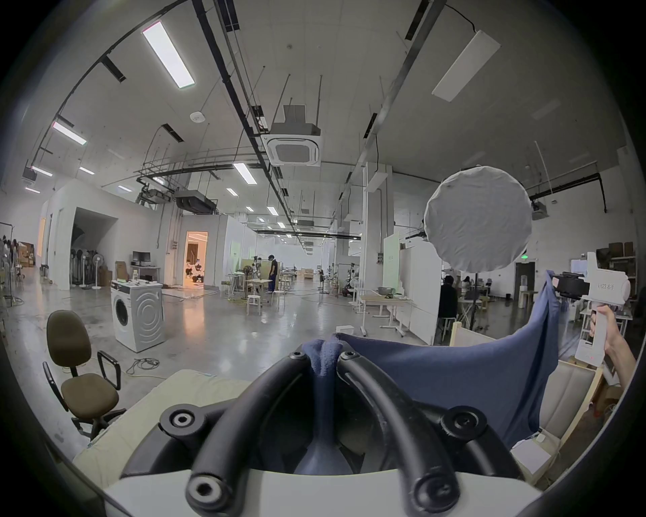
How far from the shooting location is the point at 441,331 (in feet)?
10.379

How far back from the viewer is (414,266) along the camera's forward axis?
361.9 cm

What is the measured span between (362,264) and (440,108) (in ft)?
17.432

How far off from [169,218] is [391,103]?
7792 millimetres

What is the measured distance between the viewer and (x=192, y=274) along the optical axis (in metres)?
6.404

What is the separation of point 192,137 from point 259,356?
21.696ft

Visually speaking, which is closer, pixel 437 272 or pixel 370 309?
pixel 437 272

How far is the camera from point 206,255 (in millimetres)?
6423

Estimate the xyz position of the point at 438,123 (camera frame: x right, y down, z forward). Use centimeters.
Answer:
(310.9, -364.9, 368.1)

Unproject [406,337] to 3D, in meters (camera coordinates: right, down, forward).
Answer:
(1.565, 1.476, 3.196)

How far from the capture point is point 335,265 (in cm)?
759.9

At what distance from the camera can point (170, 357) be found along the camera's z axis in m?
1.645

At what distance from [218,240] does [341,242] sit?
4850mm

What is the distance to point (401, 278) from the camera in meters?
4.186

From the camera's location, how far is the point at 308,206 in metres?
8.408

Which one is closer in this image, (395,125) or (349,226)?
(395,125)

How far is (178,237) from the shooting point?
6.186 m

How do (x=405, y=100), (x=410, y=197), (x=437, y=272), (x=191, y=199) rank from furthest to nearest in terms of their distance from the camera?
(x=410, y=197) > (x=191, y=199) > (x=405, y=100) > (x=437, y=272)

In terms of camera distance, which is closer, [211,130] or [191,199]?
[211,130]

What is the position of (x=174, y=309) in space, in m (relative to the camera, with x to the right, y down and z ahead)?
(-3.512, 1.194, 3.536)

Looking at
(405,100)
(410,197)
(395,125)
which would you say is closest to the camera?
(405,100)

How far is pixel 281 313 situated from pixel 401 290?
2931 millimetres

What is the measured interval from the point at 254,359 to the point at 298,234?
600.2cm
